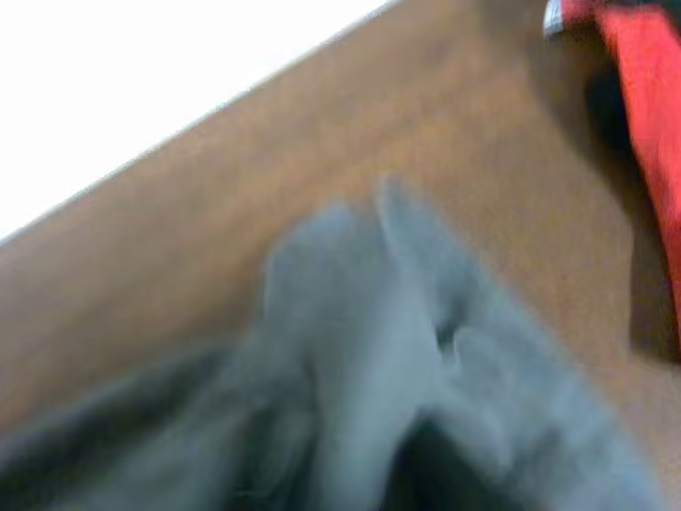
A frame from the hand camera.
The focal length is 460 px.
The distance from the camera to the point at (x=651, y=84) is 20.6 centimeters.
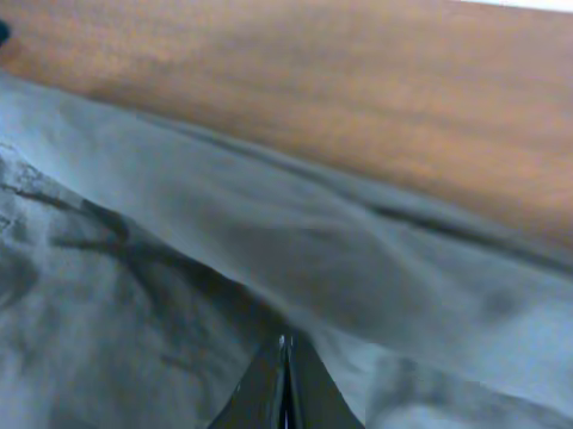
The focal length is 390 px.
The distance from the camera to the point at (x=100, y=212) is 20.5 centimeters.
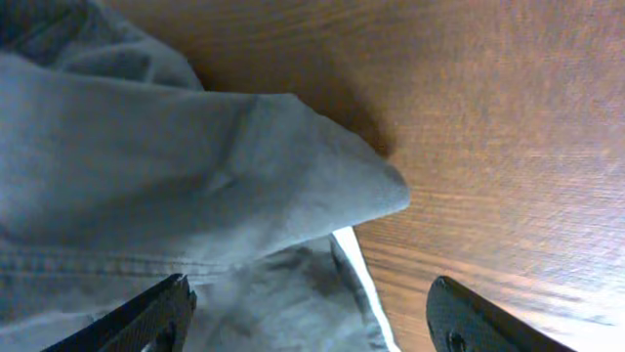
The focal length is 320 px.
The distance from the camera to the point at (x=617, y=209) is 14.4 centimeters.
